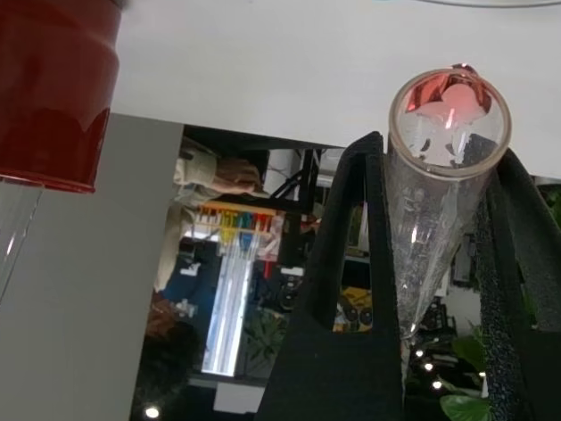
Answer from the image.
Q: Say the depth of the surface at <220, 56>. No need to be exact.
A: Estimated at 34 centimeters.
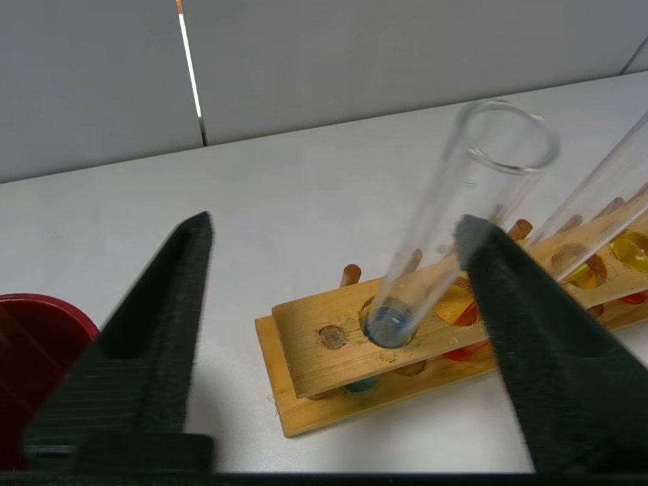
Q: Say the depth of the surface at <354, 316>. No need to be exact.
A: Estimated at 17 centimeters.
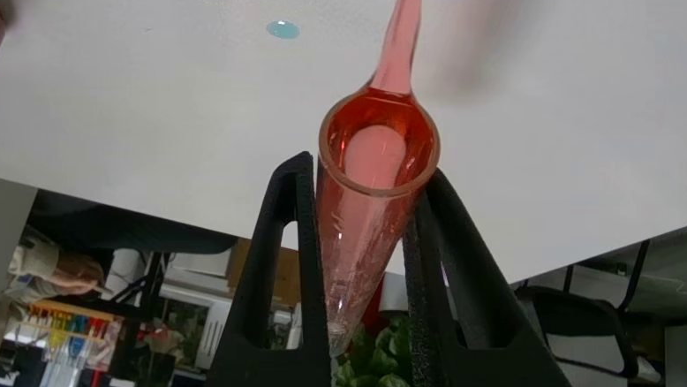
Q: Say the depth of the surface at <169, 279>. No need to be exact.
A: Estimated at 279 centimeters.
